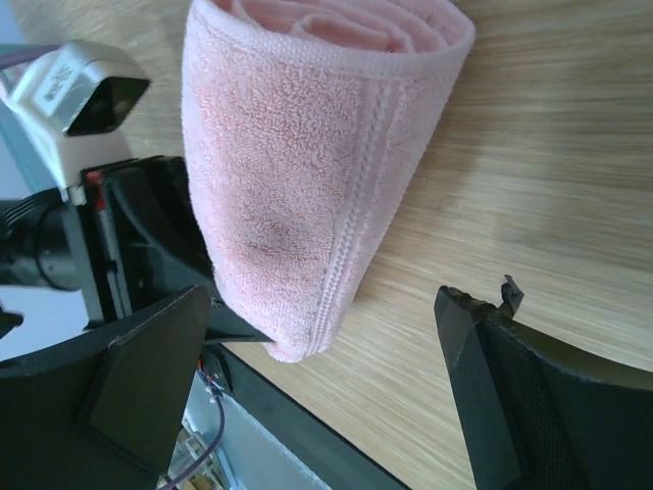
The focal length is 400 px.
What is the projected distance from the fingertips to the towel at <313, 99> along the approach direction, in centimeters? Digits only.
2.2
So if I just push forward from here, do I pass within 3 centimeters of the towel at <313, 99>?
nope
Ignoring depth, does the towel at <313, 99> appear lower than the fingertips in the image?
nope
